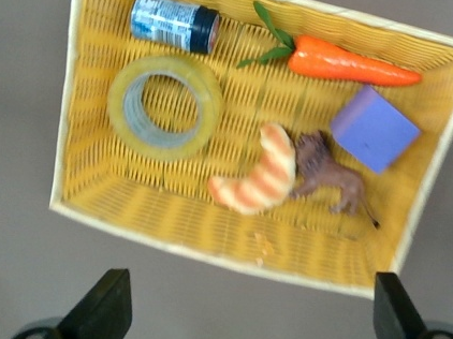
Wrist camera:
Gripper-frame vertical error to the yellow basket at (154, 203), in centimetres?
Down: 5.4 cm
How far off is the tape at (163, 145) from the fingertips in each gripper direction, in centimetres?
Left: 11.5 cm, up: 1.1 cm and forward: 28.3 cm
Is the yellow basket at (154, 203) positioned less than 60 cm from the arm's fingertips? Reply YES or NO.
YES
